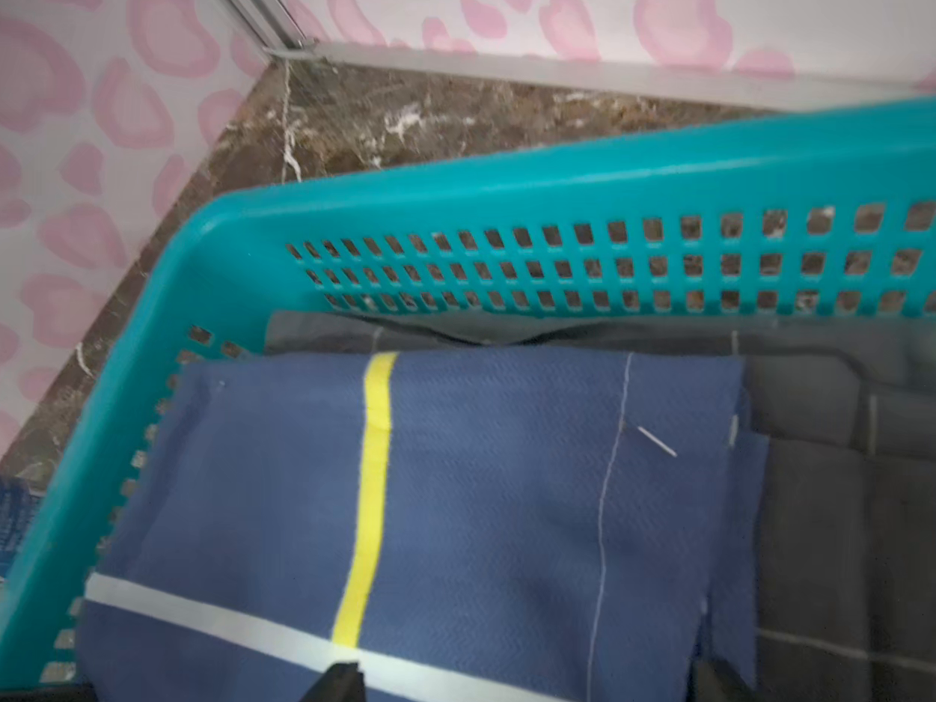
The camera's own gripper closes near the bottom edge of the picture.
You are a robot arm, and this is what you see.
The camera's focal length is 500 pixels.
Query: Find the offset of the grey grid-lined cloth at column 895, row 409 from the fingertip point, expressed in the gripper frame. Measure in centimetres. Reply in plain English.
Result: The move that takes the tool tip to the grey grid-lined cloth, in its own frame, is 9.6 centimetres to the right, 2.9 centimetres up and 5.4 centimetres forward.
